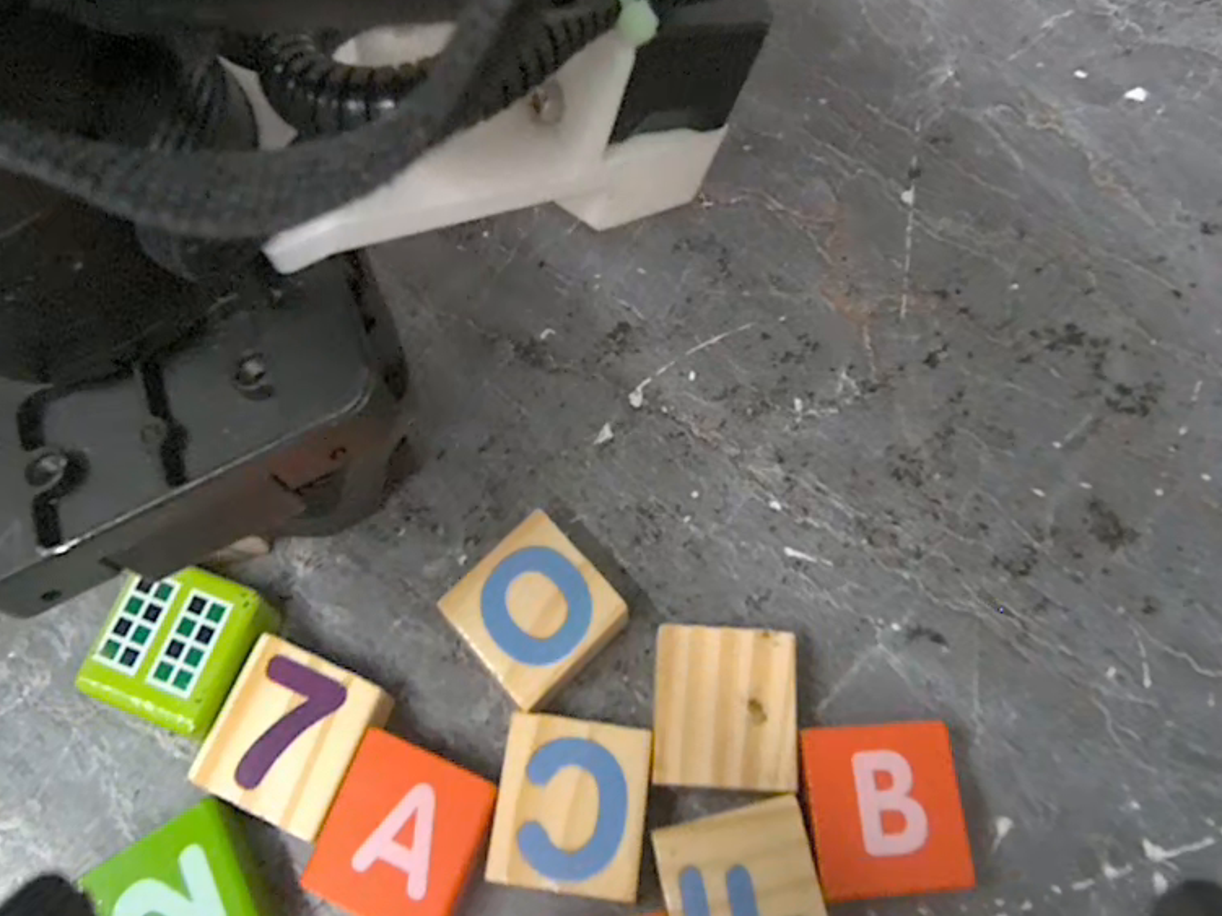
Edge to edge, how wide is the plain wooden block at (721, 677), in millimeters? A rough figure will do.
29

